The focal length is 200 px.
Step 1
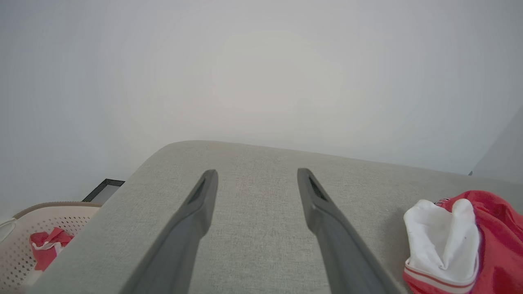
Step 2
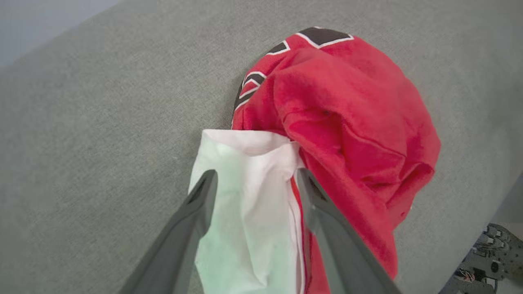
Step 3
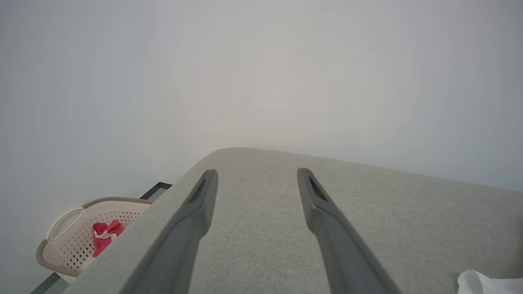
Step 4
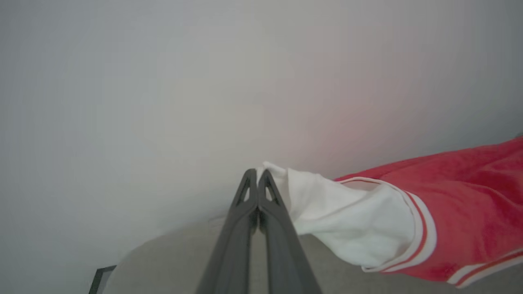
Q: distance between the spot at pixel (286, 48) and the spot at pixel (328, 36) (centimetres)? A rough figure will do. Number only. 6
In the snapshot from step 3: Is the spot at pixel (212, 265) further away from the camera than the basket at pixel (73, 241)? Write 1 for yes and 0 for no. 0
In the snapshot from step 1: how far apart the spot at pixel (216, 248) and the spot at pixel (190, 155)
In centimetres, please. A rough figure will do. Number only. 22
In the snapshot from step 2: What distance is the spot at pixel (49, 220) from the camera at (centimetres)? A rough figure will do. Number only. 16
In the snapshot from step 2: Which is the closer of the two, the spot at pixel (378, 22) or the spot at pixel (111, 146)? spot at pixel (111, 146)
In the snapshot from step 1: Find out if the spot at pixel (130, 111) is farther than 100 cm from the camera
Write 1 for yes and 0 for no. 0
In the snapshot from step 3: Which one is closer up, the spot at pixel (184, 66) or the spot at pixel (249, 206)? spot at pixel (249, 206)
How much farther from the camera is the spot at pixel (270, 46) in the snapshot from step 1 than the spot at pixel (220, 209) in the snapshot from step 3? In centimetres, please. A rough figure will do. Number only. 19
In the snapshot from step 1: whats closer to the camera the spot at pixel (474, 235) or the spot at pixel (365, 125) spot at pixel (474, 235)
